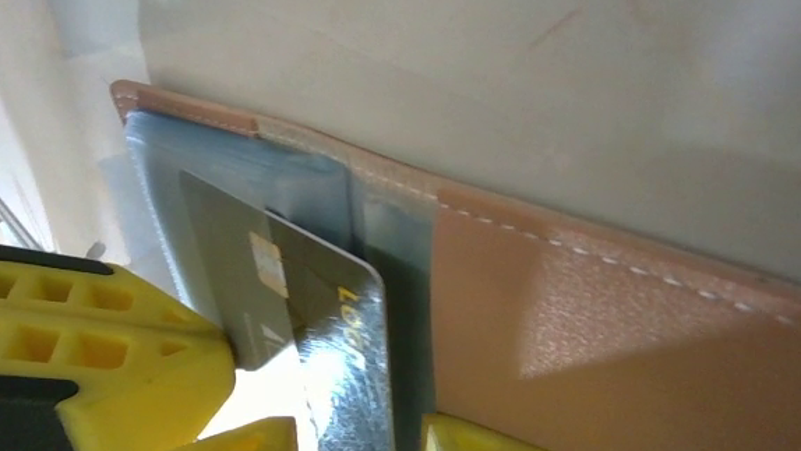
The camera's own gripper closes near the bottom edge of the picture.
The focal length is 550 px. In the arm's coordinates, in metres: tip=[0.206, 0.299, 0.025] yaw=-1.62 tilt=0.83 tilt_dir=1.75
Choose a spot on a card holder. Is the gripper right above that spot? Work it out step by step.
Card holder: at (635, 356)
Going straight down, the gripper lands at: (372, 431)
Offset right in the image ≈ 0.031 m
Offset up in the image ≈ 0.038 m
Image right, in the arm's axes = (cos(yaw), sin(yaw)) = (cos(-1.62), sin(-1.62)) = (-0.049, -0.999)
Image up, in the arm's axes = (-sin(yaw), cos(yaw)) = (0.999, -0.049)
Move = offset right × image right + offset up × image up = 0.031 × (-0.049, -0.999) + 0.038 × (0.999, -0.049) = (0.036, -0.033) m
New position = tip + move = (0.206, 0.299) + (0.036, -0.033) = (0.242, 0.266) m
Length of the move = √(0.036² + (-0.033)²) = 0.049 m
Lined up (within 0.02 m)? 0.049 ≥ 0.02, so no
